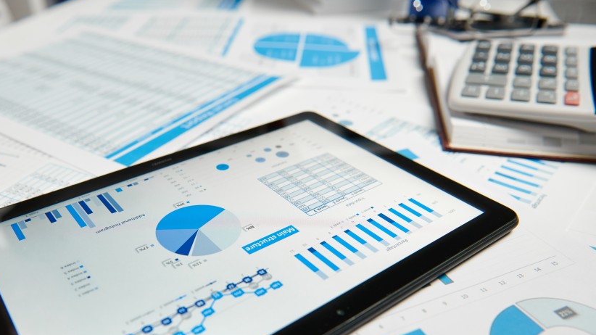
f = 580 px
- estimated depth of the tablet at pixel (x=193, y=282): 10.6 in.
